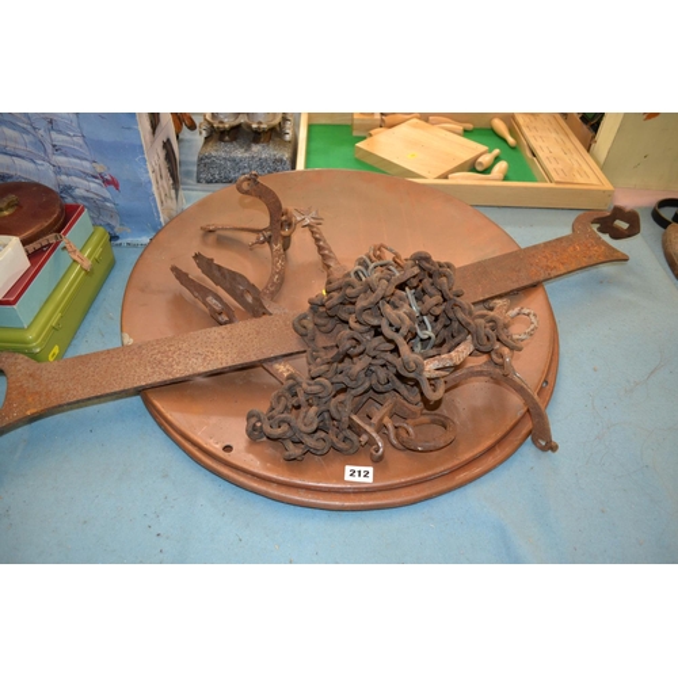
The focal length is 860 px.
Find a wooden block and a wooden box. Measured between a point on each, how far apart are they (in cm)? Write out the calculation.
Wooden block: pixel (419, 151), depth ≈ 131.4 cm
Wooden box: pixel (537, 151), depth ≈ 132.1 cm
Difference in the image plane ≈ 18.3 cm
Depth difference = 132.1 - 131.4 = 0.7 cm
Straight-line distance = sqrt(difference in the image plane^2 + depth difference^2) = sqrt(18.3^2 + 0.7^2) = 18.3 cm
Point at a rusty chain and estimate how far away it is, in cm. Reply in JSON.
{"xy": [383, 358], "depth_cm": 88.6}
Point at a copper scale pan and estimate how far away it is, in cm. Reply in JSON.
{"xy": [248, 389], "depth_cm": 96.4}
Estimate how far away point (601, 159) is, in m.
1.299
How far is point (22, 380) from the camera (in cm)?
93.9
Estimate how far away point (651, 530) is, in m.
0.914
